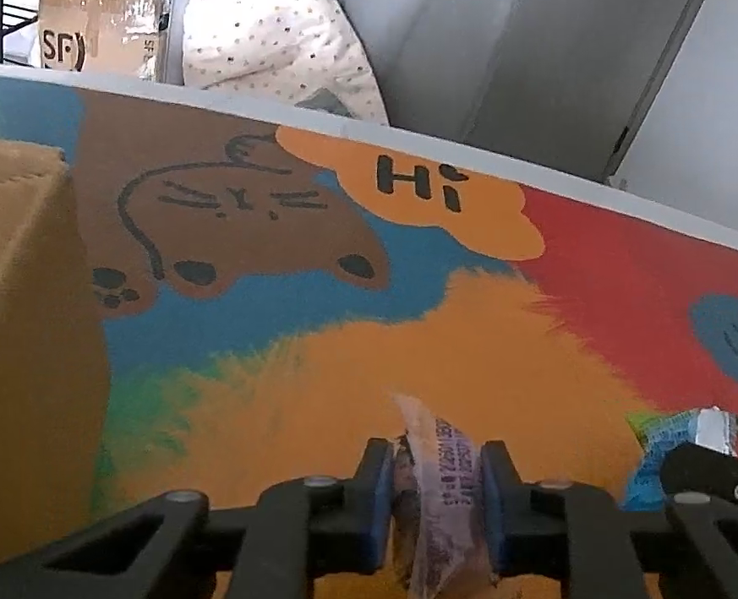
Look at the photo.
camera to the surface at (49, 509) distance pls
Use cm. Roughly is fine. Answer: 12 centimeters.
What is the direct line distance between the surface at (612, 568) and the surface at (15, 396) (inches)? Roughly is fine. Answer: That's roughly 4 inches.
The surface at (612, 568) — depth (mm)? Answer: Approximately 72 millimeters.
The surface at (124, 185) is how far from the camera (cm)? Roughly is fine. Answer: Roughly 29 centimeters from the viewpoint.
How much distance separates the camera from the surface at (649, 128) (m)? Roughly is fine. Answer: The surface at (649, 128) sits about 1.73 meters away.
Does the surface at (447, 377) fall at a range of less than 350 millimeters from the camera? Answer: Yes
